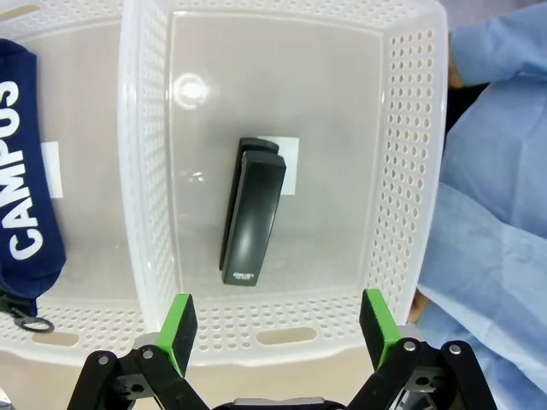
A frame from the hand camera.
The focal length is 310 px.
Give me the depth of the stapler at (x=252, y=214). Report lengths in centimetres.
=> 21.8
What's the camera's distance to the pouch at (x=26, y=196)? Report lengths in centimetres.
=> 20.2
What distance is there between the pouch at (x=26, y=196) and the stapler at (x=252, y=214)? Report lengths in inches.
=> 7.6
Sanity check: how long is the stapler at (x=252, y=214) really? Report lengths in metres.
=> 0.119
